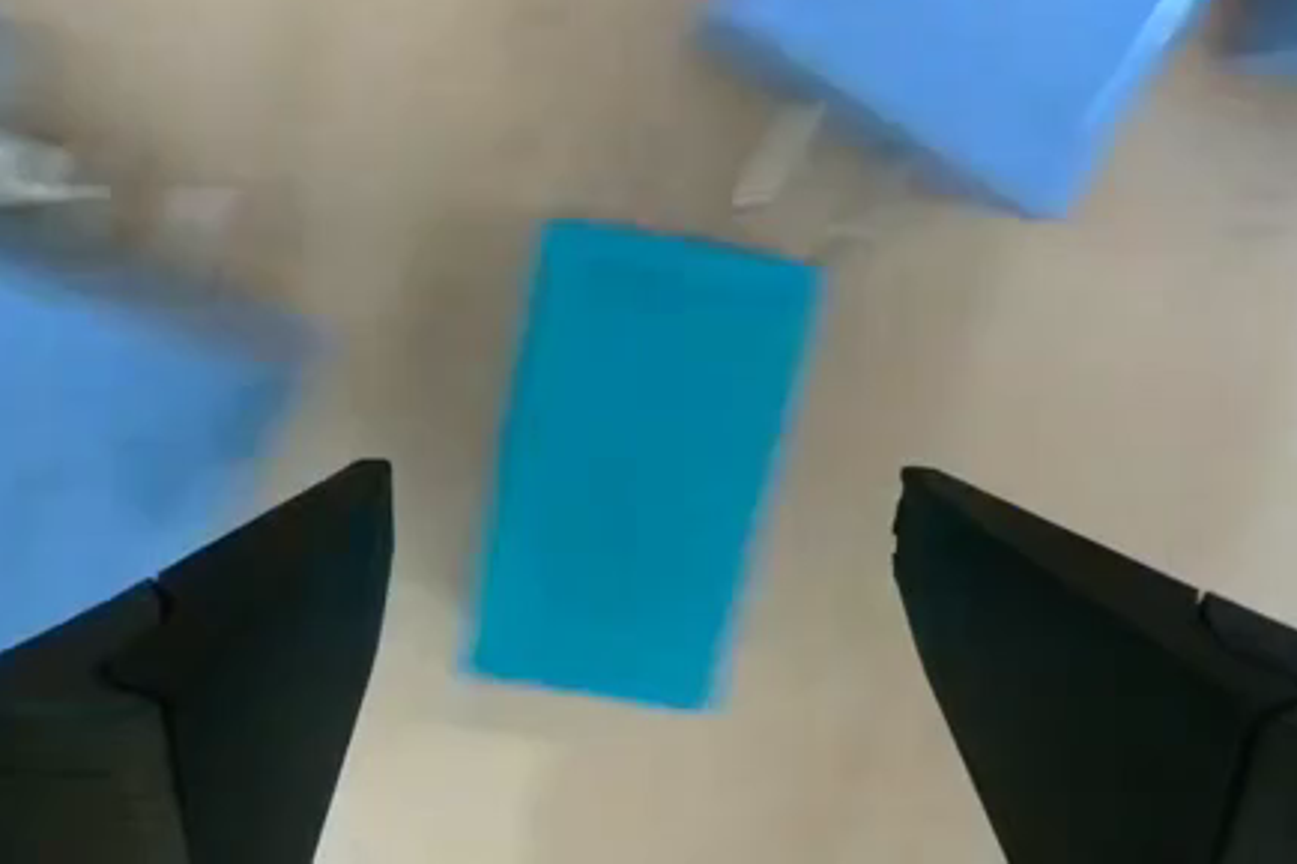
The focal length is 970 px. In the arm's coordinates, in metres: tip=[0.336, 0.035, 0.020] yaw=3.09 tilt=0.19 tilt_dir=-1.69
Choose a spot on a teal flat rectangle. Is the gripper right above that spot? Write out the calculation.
Teal flat rectangle: pixel (638, 461)
Spot straight below the gripper: (631, 476)
Gap right in the picture ≈ 0.000 m
Gap up in the picture ≈ 0.002 m
Picture right, in the arm's axes = (cos(yaw), sin(yaw)) = (cos(3.09), sin(3.09)) = (-0.999, 0.052)
Picture up, in the arm's axes = (-sin(yaw), cos(yaw)) = (-0.052, -0.999)
Move = gap right × picture right + gap up × picture up = 0.000 × (-0.999, 0.052) + 0.002 × (-0.052, -0.999) = (0.000, -0.002) m
New position = tip + move = (0.336, 0.035) + (0.000, -0.002) = (0.336, 0.033) m
Distance to move = √(0.000² + (-0.002)²) = 0.002 m
Lined up (within 0.02 m)? 0.002 < 0.02, so yes
